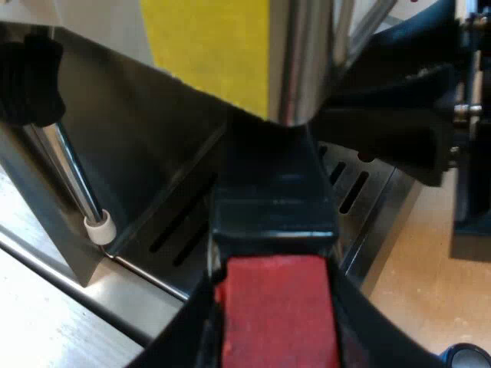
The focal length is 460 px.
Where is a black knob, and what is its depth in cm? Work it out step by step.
Pixel: (30, 77)
Edges: (32, 34), (32, 123)
Size in the image = 123 - 34 = 89 px
Actual size ≈ 2.8 cm
Distance from the camera = focal length × actual size / size in the image = 460 × 2.8 / 89 = 14.5 cm
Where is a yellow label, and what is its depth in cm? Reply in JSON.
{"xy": [215, 46], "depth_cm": 8.1}
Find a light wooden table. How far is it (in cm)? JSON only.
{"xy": [414, 284], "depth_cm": 31.3}
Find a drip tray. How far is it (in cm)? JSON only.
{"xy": [360, 184], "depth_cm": 29.6}
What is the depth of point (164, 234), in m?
0.265
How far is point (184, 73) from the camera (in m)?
0.089
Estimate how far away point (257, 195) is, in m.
0.096
